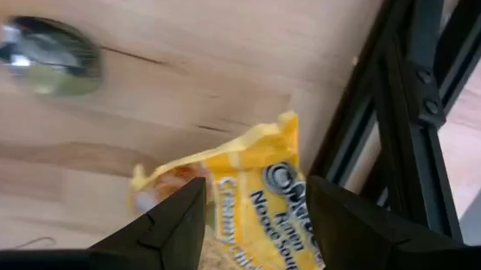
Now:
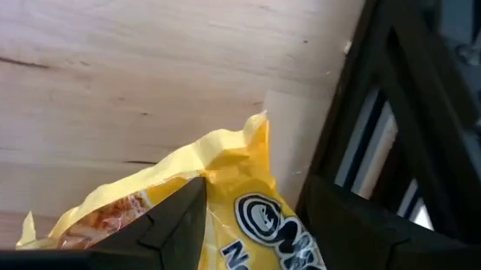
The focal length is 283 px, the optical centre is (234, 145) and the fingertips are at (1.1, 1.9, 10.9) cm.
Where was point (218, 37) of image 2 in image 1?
[265, 50]
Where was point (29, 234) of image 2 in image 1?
[138, 177]
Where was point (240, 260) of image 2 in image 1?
[261, 201]
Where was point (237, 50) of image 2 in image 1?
[277, 59]
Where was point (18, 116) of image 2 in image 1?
[140, 91]
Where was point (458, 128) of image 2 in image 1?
[409, 125]
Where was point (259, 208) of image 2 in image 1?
[281, 171]
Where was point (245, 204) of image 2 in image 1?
[272, 167]
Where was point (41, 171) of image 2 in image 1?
[149, 126]
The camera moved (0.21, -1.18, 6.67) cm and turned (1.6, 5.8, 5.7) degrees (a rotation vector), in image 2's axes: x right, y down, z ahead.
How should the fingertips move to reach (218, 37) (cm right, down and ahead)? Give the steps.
In image 1: (265, 50)
Lens distortion: small
Without the rotation = (265, 50) rotated by (-1.6, -5.8, -5.7) degrees = (227, 58)
Disparity in y = 58 - 37 = 21 px
Pixels from centre = 58 - 145 = -87 px
Depth = (focal length * move down - pixels from centre * move ahead) / disparity = (283 * (-1.18) - (-87) * 6.67) / 21 = (-333.94 - (-580.29)) / 21 = 246.35 / 21 = 11.7 cm
Right of the camera = (x - centre x) * depth / focal length = (218 - 234) * 11.7 / 283 = -0.7 cm
Down from the camera = (y - centre y) * depth / focal length = (37 - 145) * 11.7 / 283 = -4.5 cm
Offset = (right, down, depth) - fingertips = (-0.7, -4.5, 11.7) - (1.1, 1.9, 10.9) = (-1.8, -6.4, 0.8) cm
Would the fingertips close on that exact spot? no
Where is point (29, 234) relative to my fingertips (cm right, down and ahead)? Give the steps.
In image 1: (138, 177)
Lens distortion: small
Without the rotation = (138, 177) rotated by (-1.6, -5.8, -5.7) degrees = (109, 198)
Disparity in x = 109 - 29 = 80 px
Pixels from centre = 109 - 234 = -125 px
Depth = (focal length * move right - pixels from centre * move ahead) / disparity = (283 * 0.21 - (-125) * 6.67) / 80 = (59.43 - (-833.75)) / 80 = 893.18 / 80 = 11.2 cm
Right of the camera = (x - centre x) * depth / focal length = (29 - 234) * 11.2 / 283 = -8.1 cm
Down from the camera = (y - centre y) * depth / focal length = (234 - 145) * 11.2 / 283 = 3.5 cm
Offset = (right, down, depth) - fingertips = (-8.1, 3.5, 11.2) - (1.1, 1.9, 10.9) = (-9.2, 1.6, 0.3) cm
Would the fingertips close on that exact spot? no
